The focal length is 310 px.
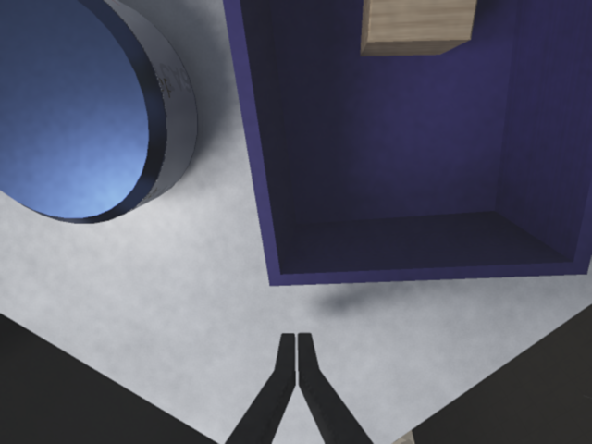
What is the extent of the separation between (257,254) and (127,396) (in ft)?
1.374

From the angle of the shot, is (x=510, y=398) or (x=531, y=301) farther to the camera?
(x=510, y=398)

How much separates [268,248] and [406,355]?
0.379 ft

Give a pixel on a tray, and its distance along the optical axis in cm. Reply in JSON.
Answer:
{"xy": [417, 143], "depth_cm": 12.5}

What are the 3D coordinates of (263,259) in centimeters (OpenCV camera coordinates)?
(-1.7, 1.9, 15.5)

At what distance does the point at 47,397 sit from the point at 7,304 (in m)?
0.284

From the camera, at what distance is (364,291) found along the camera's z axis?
0.509ft

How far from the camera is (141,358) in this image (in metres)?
0.189

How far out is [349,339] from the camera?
16.7 centimetres

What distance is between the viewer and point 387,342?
0.164 metres

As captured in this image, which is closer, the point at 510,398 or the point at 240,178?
the point at 240,178

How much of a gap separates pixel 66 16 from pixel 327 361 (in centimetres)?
18.4

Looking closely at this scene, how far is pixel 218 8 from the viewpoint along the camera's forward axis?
119 mm

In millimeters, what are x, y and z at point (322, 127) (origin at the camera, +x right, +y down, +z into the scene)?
(11, -39, 127)

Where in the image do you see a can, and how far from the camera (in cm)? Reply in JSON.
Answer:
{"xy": [90, 109], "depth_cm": 10.3}

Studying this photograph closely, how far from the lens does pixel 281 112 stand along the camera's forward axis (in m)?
0.123

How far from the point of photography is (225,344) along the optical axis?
0.583 ft

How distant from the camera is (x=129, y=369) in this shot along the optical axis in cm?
19.4

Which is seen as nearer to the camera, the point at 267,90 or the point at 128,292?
the point at 267,90
